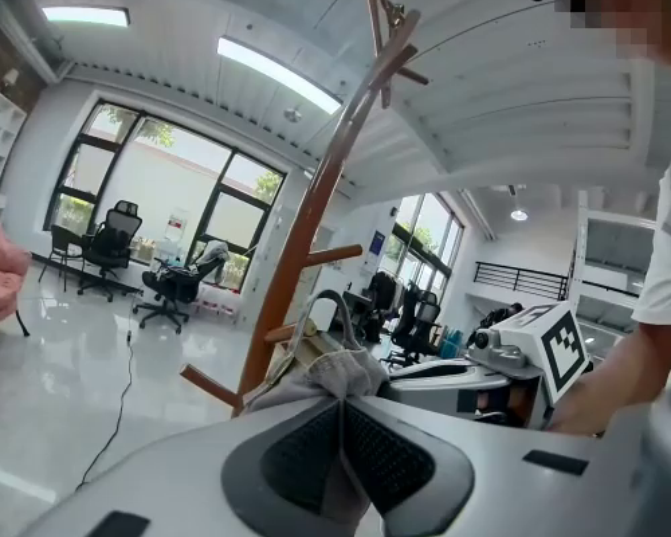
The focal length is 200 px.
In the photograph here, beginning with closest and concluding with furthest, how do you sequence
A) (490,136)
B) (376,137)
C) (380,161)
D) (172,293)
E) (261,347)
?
1. (261,347)
2. (490,136)
3. (172,293)
4. (376,137)
5. (380,161)

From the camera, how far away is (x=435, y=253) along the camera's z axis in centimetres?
563.4

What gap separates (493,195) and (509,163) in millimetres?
4728

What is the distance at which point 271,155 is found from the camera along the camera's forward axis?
2983 millimetres

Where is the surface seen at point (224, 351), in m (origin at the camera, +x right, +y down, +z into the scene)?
(-1.217, 0.873, 1.934)

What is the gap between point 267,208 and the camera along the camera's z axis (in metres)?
3.335

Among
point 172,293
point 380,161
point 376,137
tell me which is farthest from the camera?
point 380,161

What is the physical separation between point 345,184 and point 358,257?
1.374m

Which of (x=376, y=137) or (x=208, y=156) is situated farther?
(x=208, y=156)

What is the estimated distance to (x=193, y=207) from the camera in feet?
9.110

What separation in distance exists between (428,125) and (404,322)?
2.239m

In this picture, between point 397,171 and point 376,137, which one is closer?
point 376,137

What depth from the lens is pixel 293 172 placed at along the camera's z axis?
3.257 metres

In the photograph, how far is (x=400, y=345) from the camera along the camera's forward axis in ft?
7.533

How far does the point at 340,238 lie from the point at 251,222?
5.138 ft

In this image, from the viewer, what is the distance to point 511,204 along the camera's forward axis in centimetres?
483.2

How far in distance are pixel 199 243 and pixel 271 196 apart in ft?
4.620

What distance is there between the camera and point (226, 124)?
2.515 m

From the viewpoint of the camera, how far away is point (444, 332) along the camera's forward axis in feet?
15.551

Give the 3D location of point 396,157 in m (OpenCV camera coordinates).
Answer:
(0.809, -1.512, 2.559)

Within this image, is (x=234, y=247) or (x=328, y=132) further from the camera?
(x=234, y=247)

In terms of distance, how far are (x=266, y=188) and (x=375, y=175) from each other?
1.797 metres

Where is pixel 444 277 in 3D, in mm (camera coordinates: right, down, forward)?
(3533, 219, 6093)
